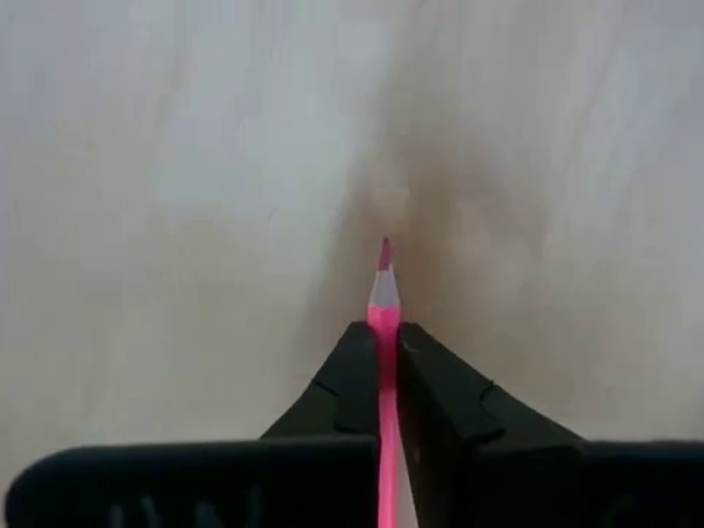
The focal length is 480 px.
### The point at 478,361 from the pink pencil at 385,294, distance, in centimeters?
2.9 centimeters

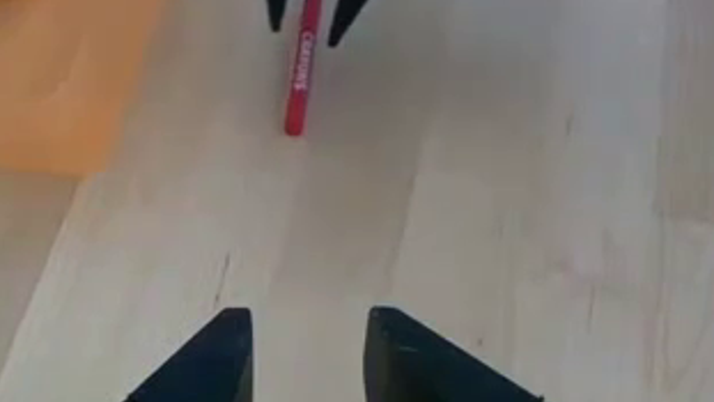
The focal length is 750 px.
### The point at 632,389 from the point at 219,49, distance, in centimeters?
22.6 centimeters

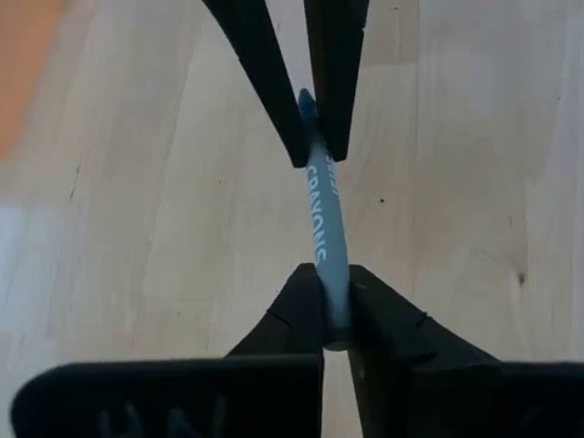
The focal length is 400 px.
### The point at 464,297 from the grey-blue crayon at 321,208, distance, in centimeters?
9.8 centimeters

